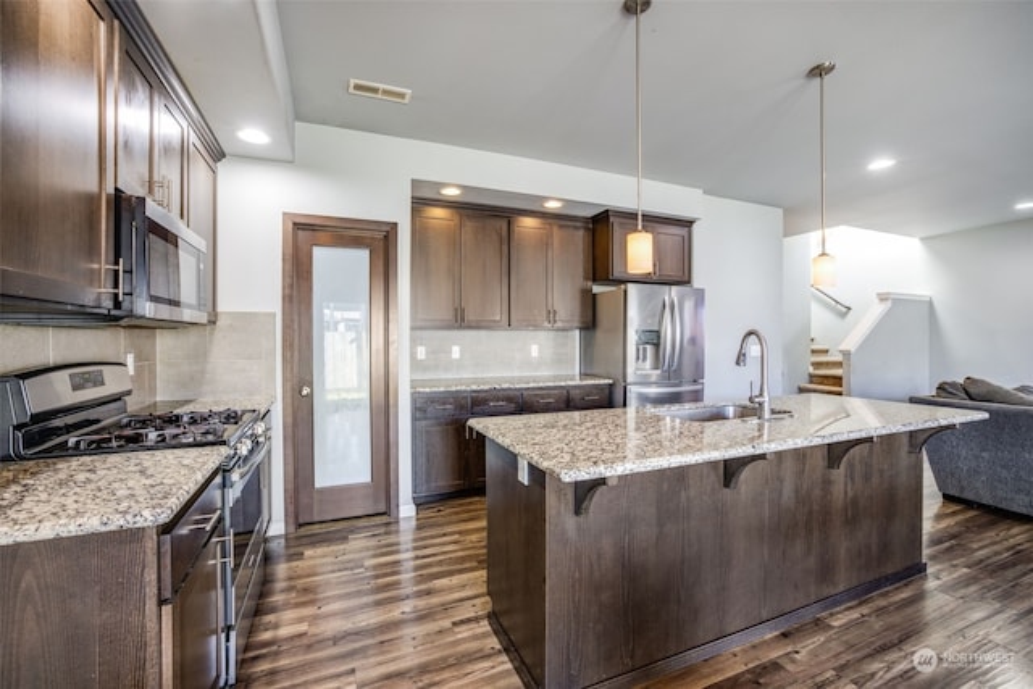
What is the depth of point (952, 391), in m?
3.65
